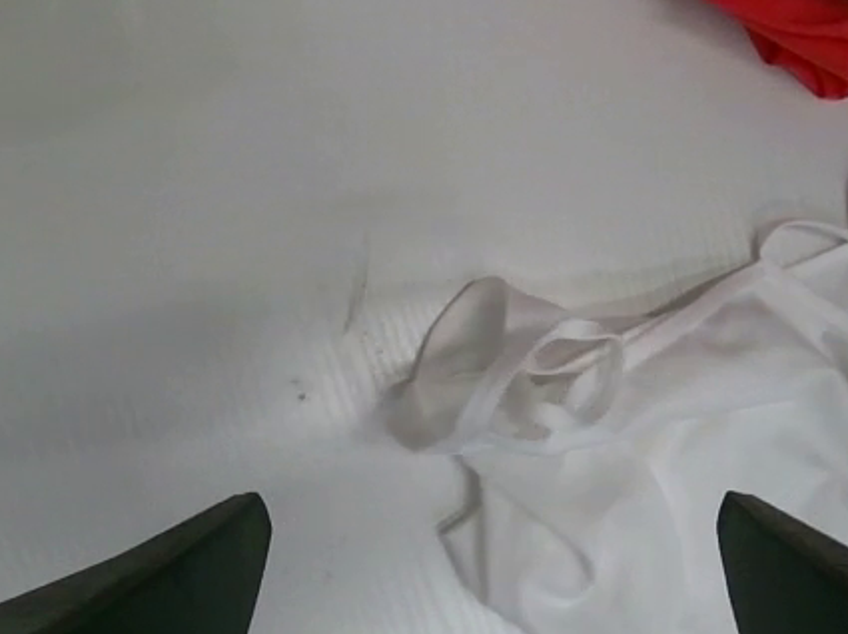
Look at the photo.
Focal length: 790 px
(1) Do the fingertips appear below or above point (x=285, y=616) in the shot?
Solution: The fingertips appear above point (x=285, y=616) in the shot.
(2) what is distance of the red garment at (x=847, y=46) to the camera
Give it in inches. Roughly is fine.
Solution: About 14 in from the camera.
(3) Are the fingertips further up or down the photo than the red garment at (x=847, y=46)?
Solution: In the photo, the fingertips appear further down.
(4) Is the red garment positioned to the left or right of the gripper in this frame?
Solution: Right, judging by the image.
